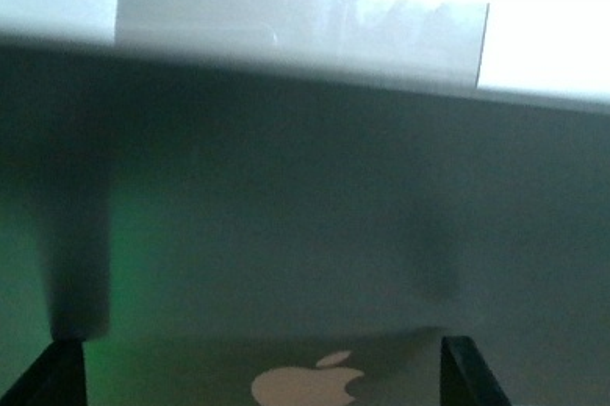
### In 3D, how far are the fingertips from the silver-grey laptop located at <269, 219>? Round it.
~0.06m

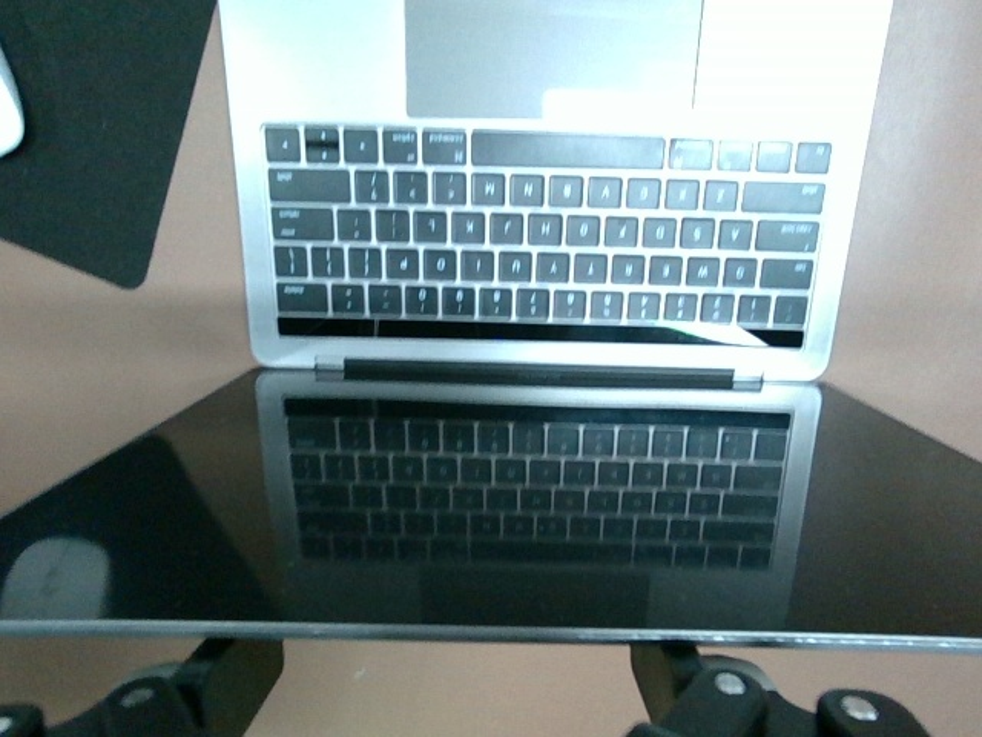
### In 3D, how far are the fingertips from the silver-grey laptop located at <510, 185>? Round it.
~0.20m

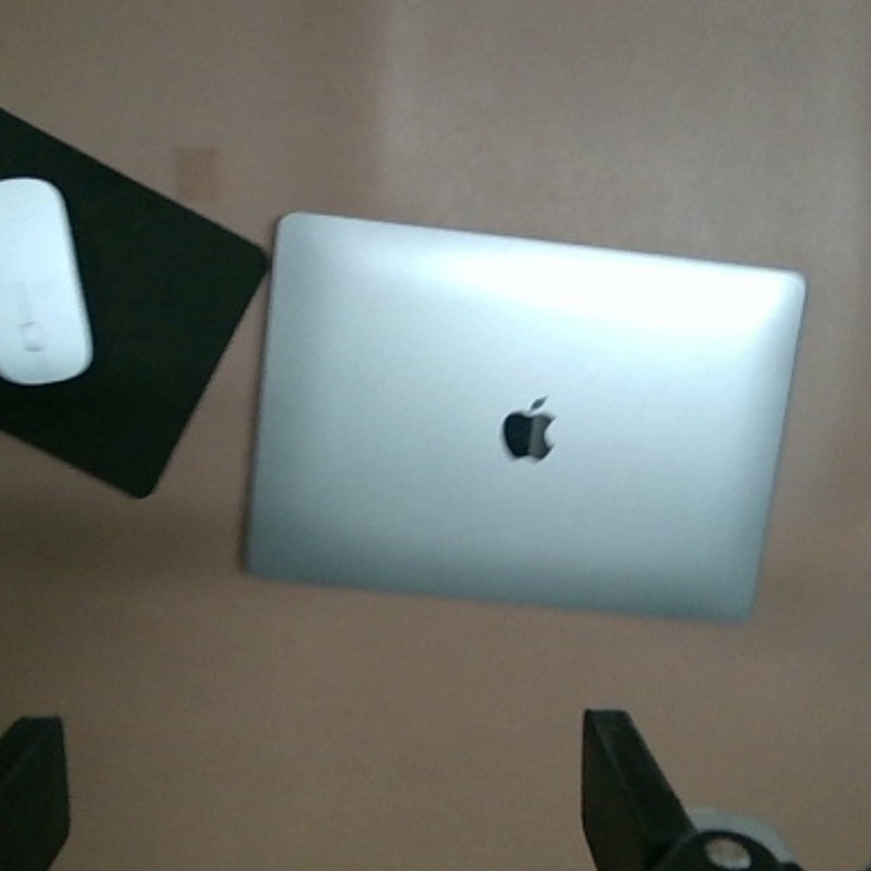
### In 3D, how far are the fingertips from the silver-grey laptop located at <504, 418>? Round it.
~0.35m

